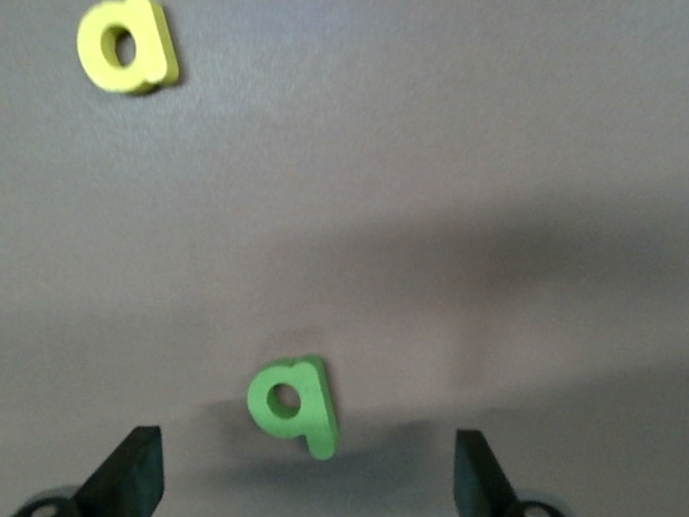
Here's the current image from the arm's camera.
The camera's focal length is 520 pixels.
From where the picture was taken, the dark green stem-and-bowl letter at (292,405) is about 167mm away.
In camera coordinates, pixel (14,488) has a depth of 185mm.
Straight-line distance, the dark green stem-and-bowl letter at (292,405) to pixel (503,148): 102mm.
